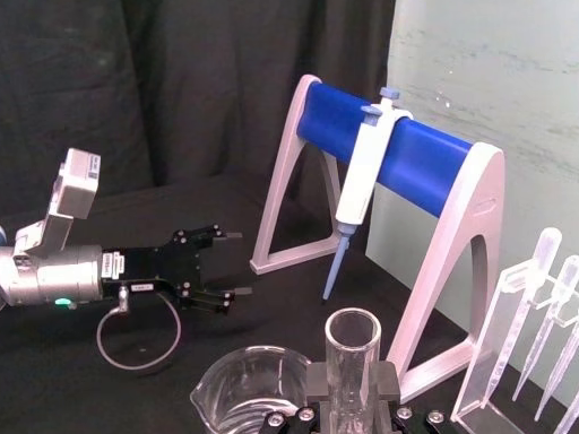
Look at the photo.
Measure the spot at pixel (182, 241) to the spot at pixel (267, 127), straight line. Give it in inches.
19.6 inches
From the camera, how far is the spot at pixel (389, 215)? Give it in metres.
1.075 metres
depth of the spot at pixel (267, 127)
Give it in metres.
0.943 metres
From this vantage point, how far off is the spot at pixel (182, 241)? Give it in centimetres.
49.9 centimetres
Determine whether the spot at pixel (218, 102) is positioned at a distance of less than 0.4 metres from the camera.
no
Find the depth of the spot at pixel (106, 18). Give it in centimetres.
72.1 centimetres
